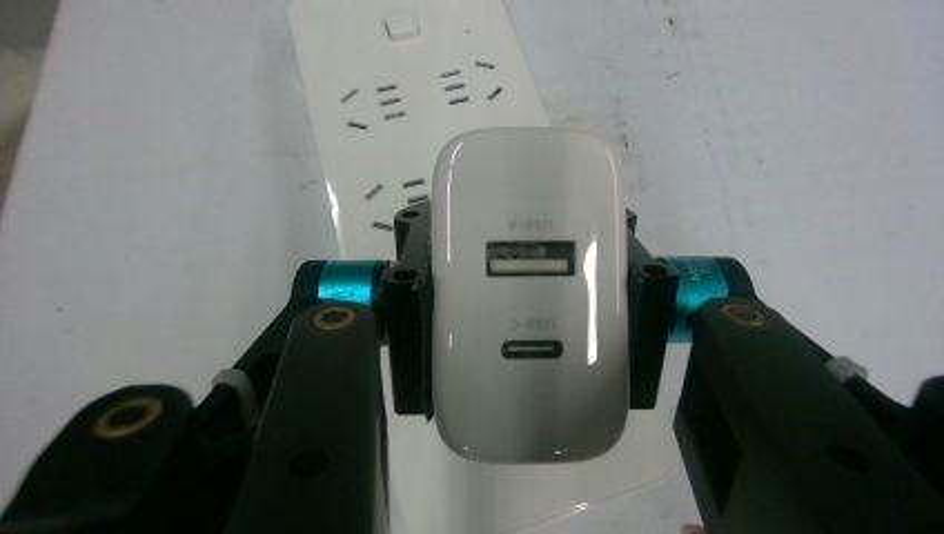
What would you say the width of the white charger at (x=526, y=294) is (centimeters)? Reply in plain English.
A grasp on the white charger at (x=526, y=294) requires a jaw opening of about 3.6 cm.
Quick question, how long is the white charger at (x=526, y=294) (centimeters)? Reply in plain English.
The longest measurement of the white charger at (x=526, y=294) is around 6.4 cm.
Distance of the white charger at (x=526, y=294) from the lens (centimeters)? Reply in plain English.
The white charger at (x=526, y=294) sits 9.1 cm from the camera.
